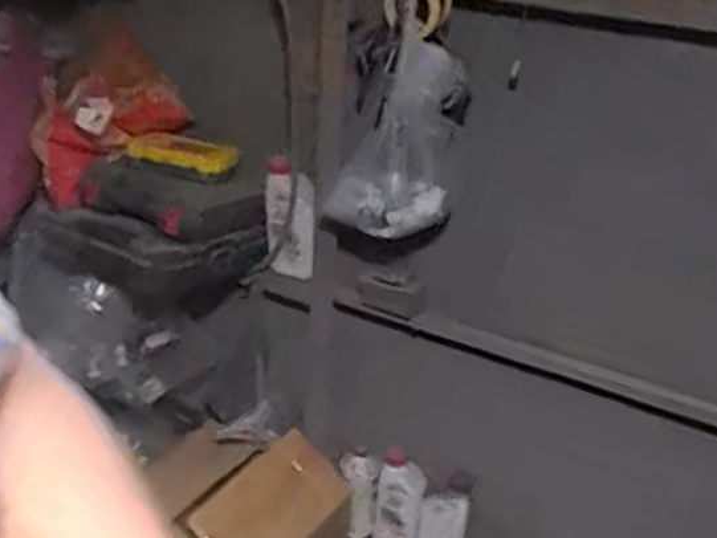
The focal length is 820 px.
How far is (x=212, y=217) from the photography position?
1591 millimetres

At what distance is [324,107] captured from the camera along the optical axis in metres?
1.512

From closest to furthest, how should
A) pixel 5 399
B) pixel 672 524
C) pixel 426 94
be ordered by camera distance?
pixel 5 399 < pixel 426 94 < pixel 672 524

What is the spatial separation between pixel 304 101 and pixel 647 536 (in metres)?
1.037

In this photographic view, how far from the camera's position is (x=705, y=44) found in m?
1.116

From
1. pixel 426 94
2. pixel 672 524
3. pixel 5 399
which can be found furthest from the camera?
pixel 672 524

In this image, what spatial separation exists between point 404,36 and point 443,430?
0.813 metres

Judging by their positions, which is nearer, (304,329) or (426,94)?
(426,94)

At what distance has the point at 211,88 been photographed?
1652mm

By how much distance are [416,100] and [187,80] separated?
1.963 ft

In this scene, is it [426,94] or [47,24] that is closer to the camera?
[426,94]

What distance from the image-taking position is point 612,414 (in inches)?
56.90

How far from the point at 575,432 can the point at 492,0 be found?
78.3 centimetres

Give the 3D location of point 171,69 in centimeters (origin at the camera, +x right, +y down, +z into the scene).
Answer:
(-37.9, -40.5, 168.0)

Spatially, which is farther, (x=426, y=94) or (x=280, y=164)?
(x=280, y=164)

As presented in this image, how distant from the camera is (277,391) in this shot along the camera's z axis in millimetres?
1814

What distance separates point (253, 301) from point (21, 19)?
75.1 cm

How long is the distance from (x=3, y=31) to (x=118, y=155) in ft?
1.192

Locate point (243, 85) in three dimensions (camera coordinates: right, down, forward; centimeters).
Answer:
(-22.3, -35.6, 159.9)

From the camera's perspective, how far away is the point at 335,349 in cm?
171.2

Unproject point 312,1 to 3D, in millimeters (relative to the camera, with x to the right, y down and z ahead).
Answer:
(-81, -468, 1442)

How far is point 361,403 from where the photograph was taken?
5.725 ft

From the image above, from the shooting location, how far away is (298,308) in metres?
1.705
